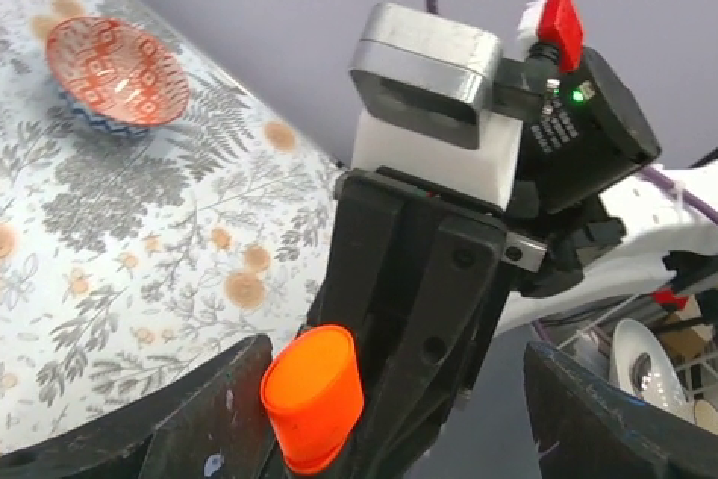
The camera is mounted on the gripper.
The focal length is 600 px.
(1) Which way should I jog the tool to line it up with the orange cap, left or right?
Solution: left
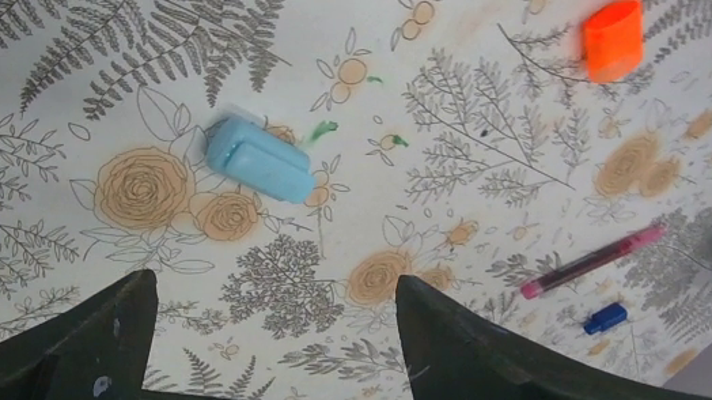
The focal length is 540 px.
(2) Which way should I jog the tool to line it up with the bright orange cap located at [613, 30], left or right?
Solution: right
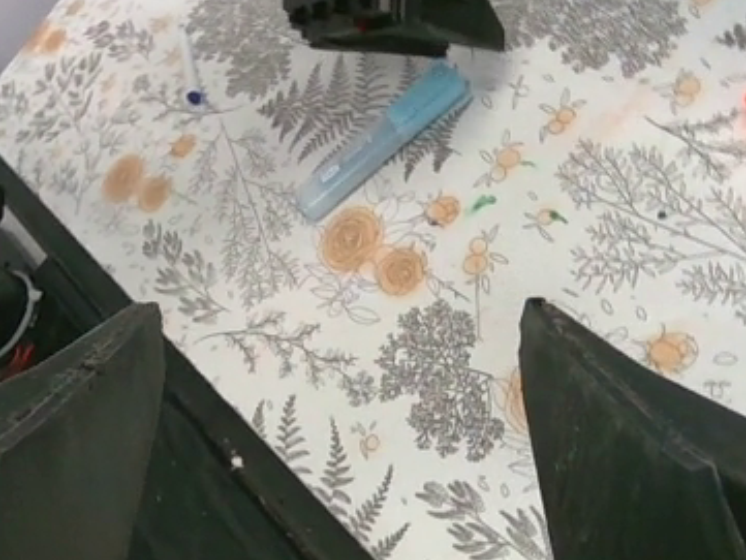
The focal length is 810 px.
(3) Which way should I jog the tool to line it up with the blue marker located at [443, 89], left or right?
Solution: right
